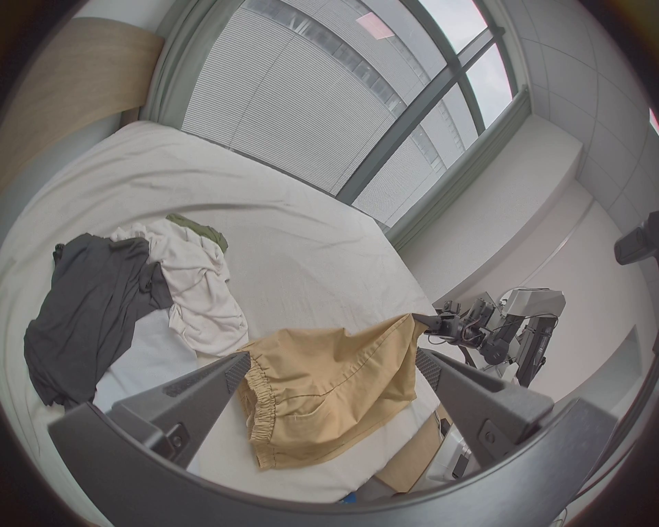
Of the pair point (372, 127) and point (338, 295), the one farther out is point (372, 127).
Along the camera's viewing axis, point (220, 174) is 25 inches out.
The distance from the camera to point (483, 324) comes out to 13 inches.
The distance between the lens and point (346, 391) is 11 inches.
The camera sees point (297, 135) at a depth of 41 inches.
The estimated depth of point (290, 144) from the camera is 42 inches.
